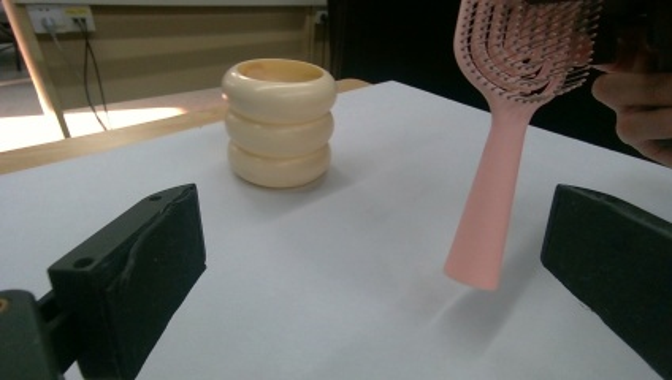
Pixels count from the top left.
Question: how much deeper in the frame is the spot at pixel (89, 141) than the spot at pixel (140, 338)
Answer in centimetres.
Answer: 33.9 centimeters.

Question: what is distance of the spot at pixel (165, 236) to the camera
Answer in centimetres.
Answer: 7.3 centimeters.

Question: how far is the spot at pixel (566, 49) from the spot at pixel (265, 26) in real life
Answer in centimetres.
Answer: 161.1 centimeters.

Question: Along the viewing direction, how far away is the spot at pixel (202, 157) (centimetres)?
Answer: 37.1 centimeters.

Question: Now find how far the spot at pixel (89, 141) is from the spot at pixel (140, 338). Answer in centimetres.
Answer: 43.2 centimeters.

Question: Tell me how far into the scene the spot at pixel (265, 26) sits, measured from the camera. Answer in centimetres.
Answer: 157.9 centimeters.

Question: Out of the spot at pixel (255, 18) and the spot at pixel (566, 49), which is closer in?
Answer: The spot at pixel (566, 49).

